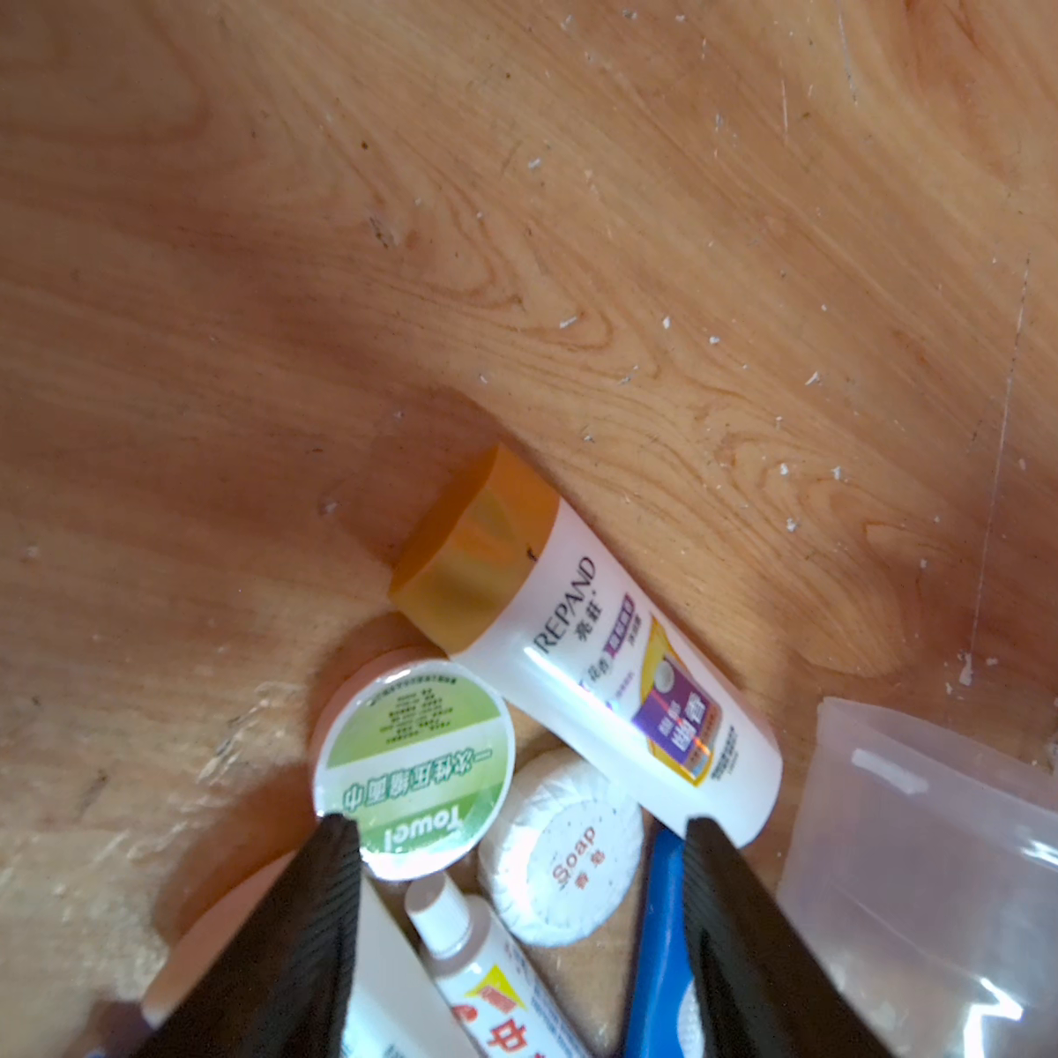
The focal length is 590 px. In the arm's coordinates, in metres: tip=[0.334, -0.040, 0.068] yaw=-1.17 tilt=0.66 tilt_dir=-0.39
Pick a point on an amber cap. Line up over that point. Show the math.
Amber cap: pixel (481, 534)
Spot straight below the gripper: (437, 749)
Offset right in the picture ~ 0.003 m
Offset up in the picture ~ 0.046 m
Picture right, in the arm's axes = (cos(yaw), sin(yaw)) = (cos(-1.17), sin(-1.17)) = (0.390, -0.921)
Picture up, in the arm's axes = (-sin(yaw), cos(yaw)) = (0.921, 0.390)
Move = offset right * picture right + offset up * picture up = 0.003 * (0.390, -0.921) + 0.046 * (0.921, 0.390) = (0.044, 0.015) m
Target = tip + move = (0.334, -0.040) + (0.044, 0.015) = (0.378, -0.025) m
Distance to move = sqrt(0.044**2 + 0.015**2) = 0.046 m
Already lined up (within 0.02 m)? 0.046 >= 0.02, so no
